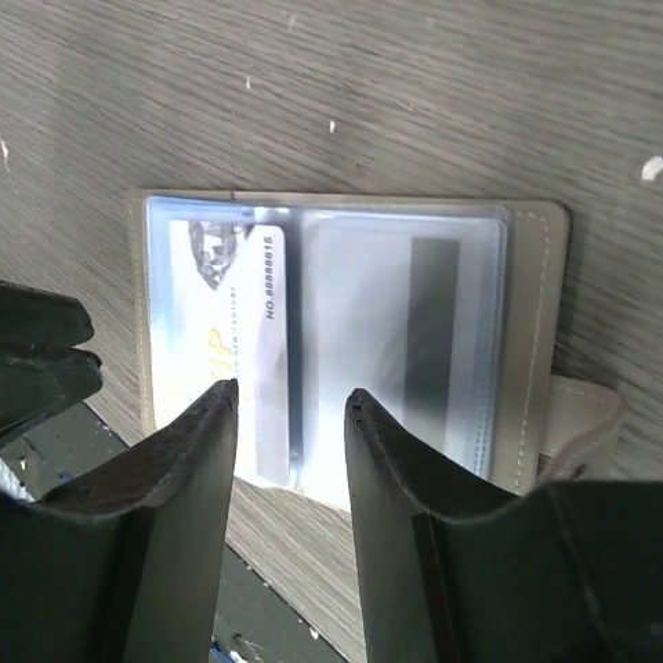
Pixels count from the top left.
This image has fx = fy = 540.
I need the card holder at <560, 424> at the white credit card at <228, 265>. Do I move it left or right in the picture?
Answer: left
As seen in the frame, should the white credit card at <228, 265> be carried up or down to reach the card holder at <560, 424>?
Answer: down
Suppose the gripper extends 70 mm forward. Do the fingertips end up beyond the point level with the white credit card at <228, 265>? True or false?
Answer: true
